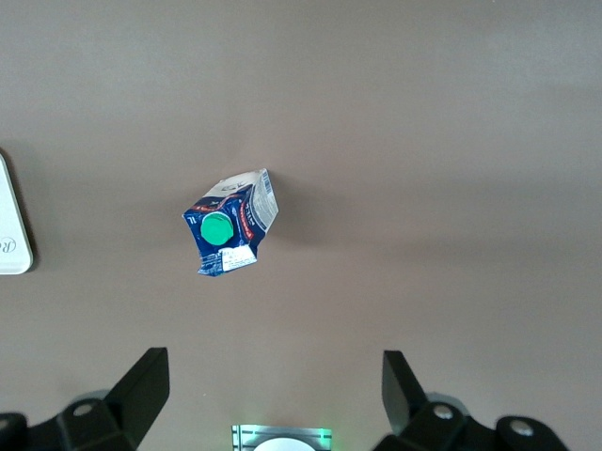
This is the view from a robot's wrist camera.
* **width across the green cap at pixel [216, 227]:** 3.4 cm
* **measured depth of the green cap at pixel [216, 227]:** 37.6 cm
